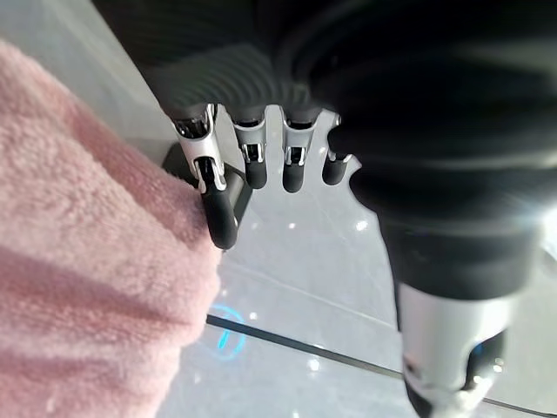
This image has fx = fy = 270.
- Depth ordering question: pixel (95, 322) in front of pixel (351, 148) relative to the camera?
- Nope.
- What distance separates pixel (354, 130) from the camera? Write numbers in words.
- Six centimetres.
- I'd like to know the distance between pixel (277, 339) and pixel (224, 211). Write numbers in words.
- Thirteen centimetres.
